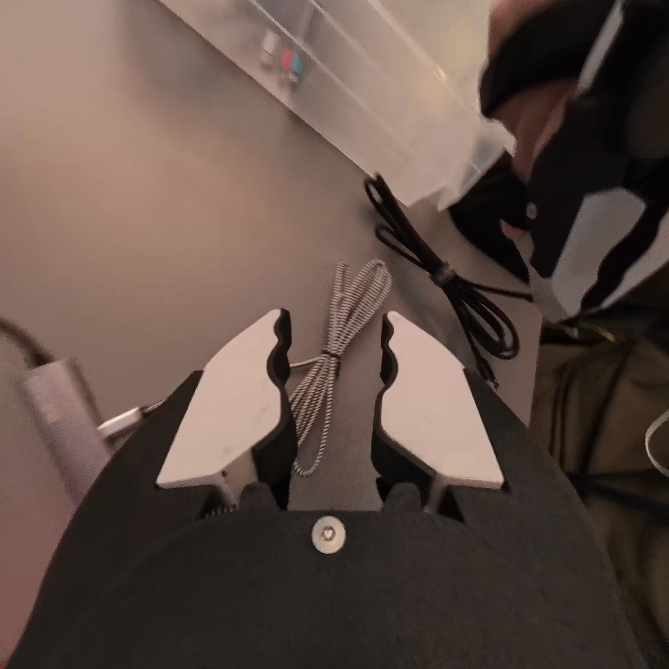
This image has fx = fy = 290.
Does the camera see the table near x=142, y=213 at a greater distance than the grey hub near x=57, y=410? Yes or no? Yes
